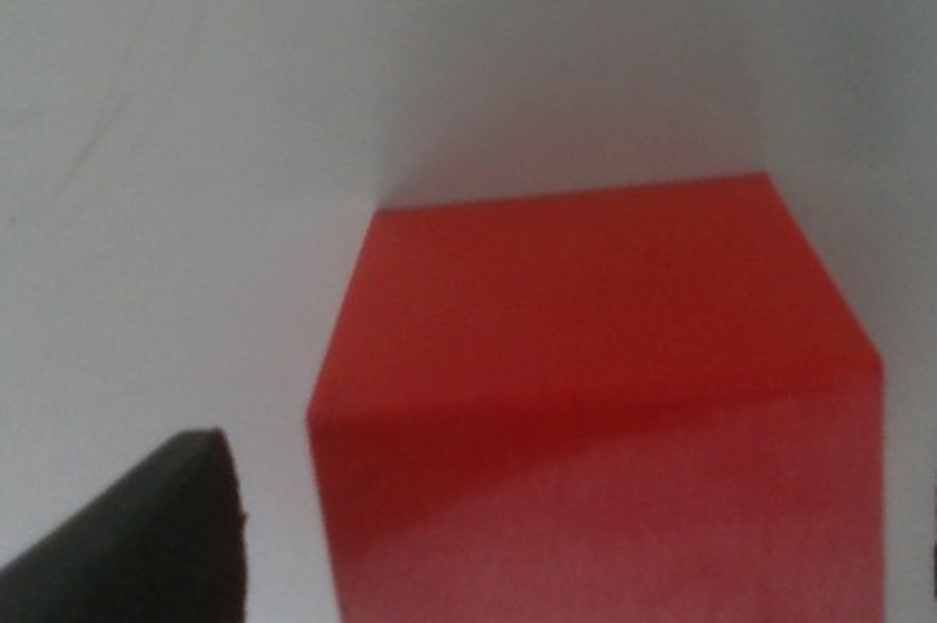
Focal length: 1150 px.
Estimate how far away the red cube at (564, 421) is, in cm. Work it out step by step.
Actual span ≈ 4.8 cm
Endpoints: (310, 421), (882, 421)
Apparent span = 882 - 310 = 572 px
Distance = focal length × actual span / apparent span = 1150 × 4.8 / 572 = 9.7 cm
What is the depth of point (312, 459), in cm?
9.5
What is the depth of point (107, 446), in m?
0.146
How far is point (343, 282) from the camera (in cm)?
14.0
